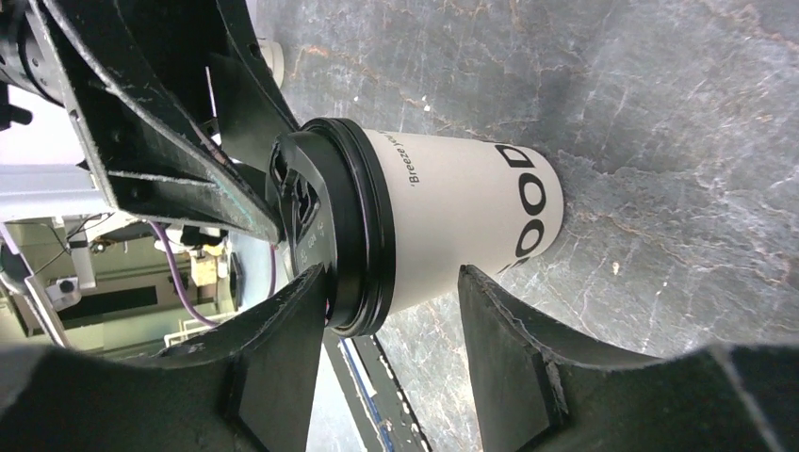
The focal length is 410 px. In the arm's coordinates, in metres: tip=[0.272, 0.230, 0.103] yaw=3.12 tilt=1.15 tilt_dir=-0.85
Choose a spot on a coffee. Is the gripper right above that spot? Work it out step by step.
Coffee: at (452, 216)
Spot straight below the gripper: (512, 252)
Error right in the image ≈ 0.009 m (measured parallel to the ground, though from here the point appears left of the landing spot)
Error up in the image ≈ 0.020 m
Image right, in the arm's axes = (cos(yaw), sin(yaw)) = (cos(3.12), sin(3.12)) = (-1.000, 0.022)
Image up, in the arm's axes = (-sin(yaw), cos(yaw)) = (-0.022, -1.000)
Move = error right * image right + error up * image up = 0.009 * (-1.000, 0.022) + 0.020 * (-0.022, -1.000) = (-0.009, -0.020) m
New position = tip + move = (0.272, 0.230) + (-0.009, -0.020) = (0.263, 0.210) m
Distance to move = sqrt((-0.009)^2 + (-0.020)^2) = 0.022 m
Lined up (within 0.02 m)? 0.022 >= 0.02, so no
